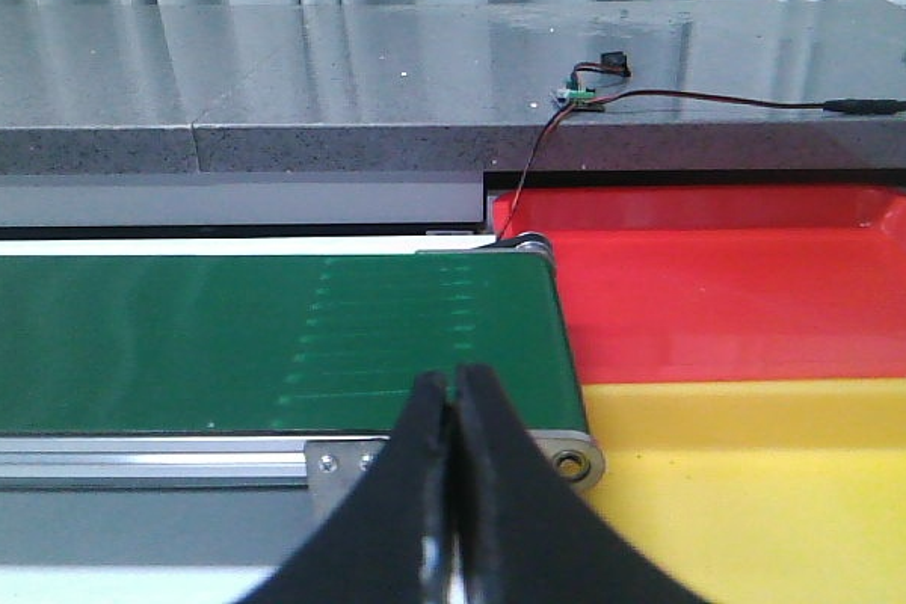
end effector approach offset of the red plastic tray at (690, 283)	14.8 inches
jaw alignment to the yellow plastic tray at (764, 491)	5.6 inches to the right; 6.5 inches down
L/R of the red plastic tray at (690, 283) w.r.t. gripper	right
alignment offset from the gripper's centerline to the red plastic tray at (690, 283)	6.5 inches to the right; 5.9 inches down
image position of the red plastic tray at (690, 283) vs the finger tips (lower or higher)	higher
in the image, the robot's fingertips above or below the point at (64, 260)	below
